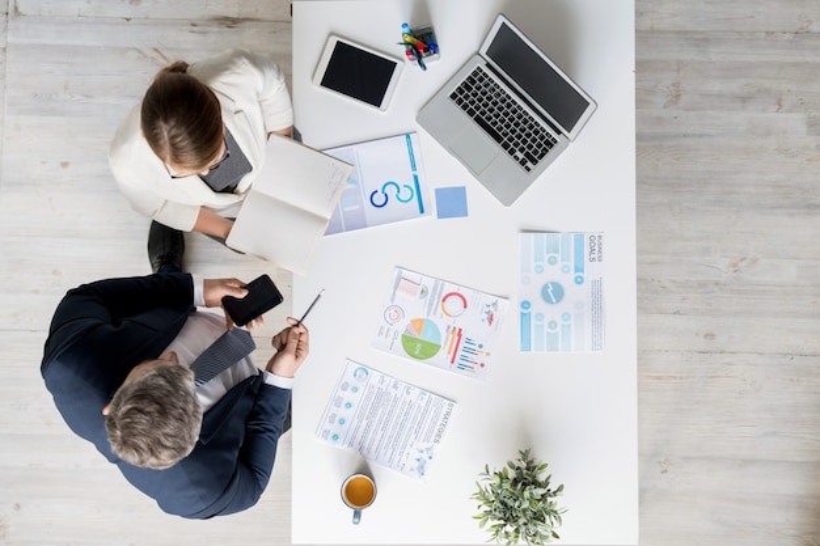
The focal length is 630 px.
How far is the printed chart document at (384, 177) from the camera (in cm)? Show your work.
Opposite edges: (326, 230), (432, 210)
Actual size ≈ 26.7 cm
Apparent size = √((432 − 326)² + (230 − 210)²) = 108 px
Distance from the camera = focal length × actual size ÷ apparent size = 630 × 26.7 ÷ 108 = 155.8 cm
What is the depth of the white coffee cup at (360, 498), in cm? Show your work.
Opposite edges: (357, 472), (357, 524)
Actual size ≈ 12.5 cm
Apparent size = 524 − 472 = 52 px
Distance from the camera = focal length × actual size ÷ apparent size = 630 × 12.5 ÷ 52 = 151.4 cm
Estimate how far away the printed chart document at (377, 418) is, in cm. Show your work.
Opposite edges: (329, 397), (440, 442)
Actual size ≈ 29.5 cm
Apparent size = √((440 − 329)² + (442 − 397)²) = 120 px
Distance from the camera = focal length × actual size ÷ apparent size = 630 × 29.5 ÷ 120 = 154.9 cm
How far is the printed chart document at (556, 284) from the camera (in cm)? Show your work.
Opposite edges: (561, 232), (561, 352)
Actual size ≈ 29.7 cm
Apparent size = 352 − 232 = 120 px
Distance from the camera = focal length × actual size ÷ apparent size = 630 × 29.7 ÷ 120 = 155.9 cm
